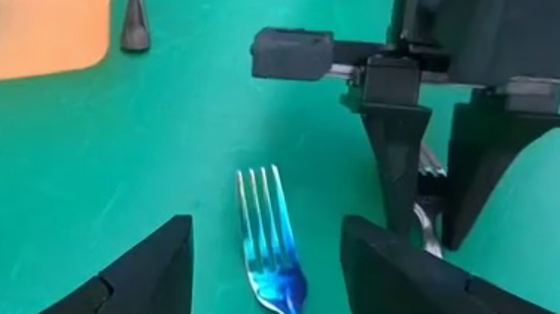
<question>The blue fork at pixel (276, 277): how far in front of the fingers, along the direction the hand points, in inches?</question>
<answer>About 3.5 inches.</answer>
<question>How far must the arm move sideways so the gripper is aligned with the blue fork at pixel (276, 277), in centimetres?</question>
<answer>1.3 centimetres right.</answer>
